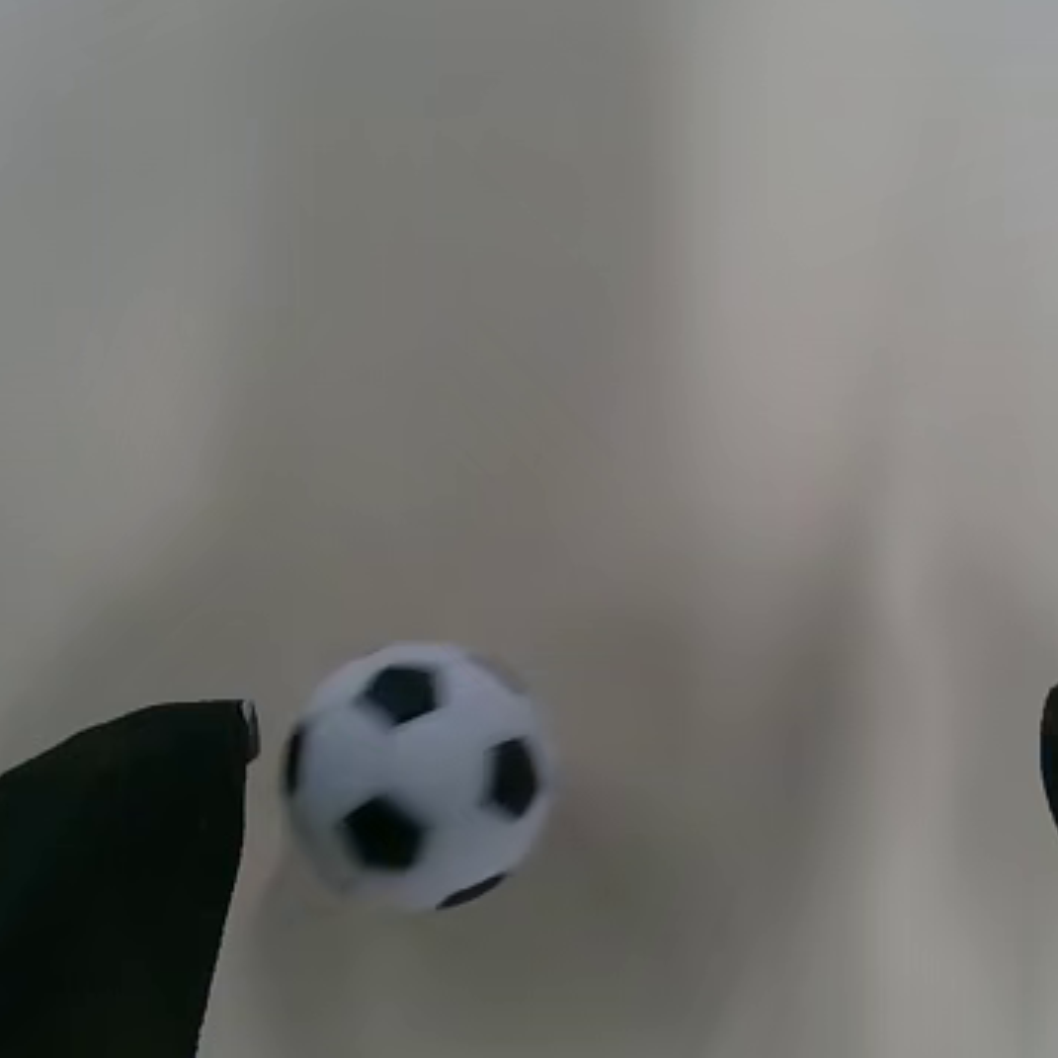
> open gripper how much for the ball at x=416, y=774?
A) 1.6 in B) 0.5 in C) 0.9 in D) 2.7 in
C
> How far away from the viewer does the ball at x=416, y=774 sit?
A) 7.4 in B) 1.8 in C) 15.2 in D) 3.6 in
D
